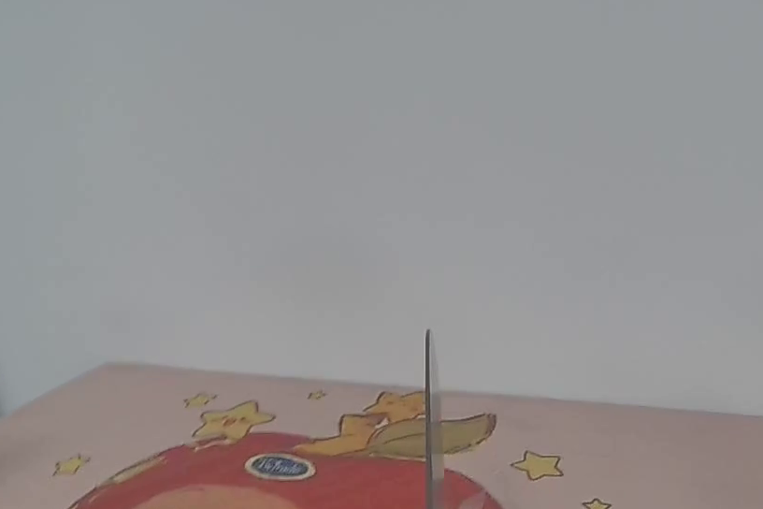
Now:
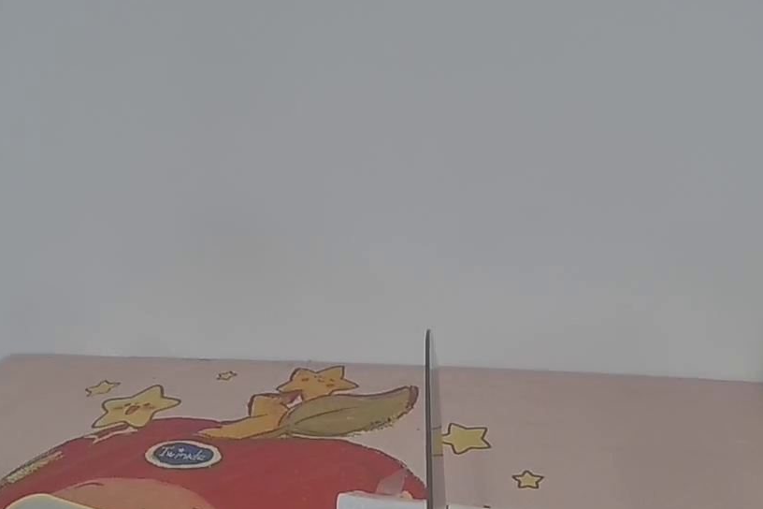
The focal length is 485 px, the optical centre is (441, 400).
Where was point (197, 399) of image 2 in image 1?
[290, 416]
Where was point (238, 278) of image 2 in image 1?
[330, 305]
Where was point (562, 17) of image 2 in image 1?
[638, 69]
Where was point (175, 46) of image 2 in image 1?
[274, 88]
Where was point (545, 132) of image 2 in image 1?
[621, 179]
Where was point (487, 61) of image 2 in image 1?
[567, 111]
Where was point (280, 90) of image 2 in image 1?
[373, 134]
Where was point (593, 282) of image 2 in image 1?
[663, 321]
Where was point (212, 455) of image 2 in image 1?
[307, 469]
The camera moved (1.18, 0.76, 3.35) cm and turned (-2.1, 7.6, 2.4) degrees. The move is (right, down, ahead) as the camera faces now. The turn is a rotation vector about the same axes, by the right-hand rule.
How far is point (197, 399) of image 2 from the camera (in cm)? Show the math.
In image 1: (290, 416)
Lens distortion: too large to triangulate
Estimated depth ≈ 42.2 cm
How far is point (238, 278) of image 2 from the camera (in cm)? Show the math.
In image 1: (330, 305)
Lens distortion: too large to triangulate
Estimated depth ≈ 46.5 cm
